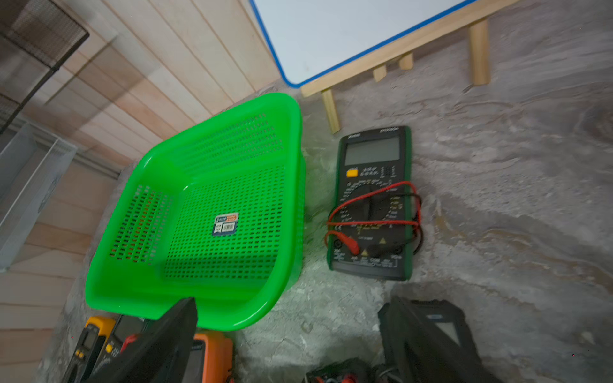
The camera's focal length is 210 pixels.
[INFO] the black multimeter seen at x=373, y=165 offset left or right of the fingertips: Right: 4 inches
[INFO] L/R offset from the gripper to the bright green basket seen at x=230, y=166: Left: 5 inches
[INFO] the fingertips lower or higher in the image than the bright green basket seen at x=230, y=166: Lower
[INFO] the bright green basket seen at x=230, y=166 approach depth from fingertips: 13 inches
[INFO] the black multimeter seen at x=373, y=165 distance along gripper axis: 7 inches
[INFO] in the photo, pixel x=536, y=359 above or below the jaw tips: Below
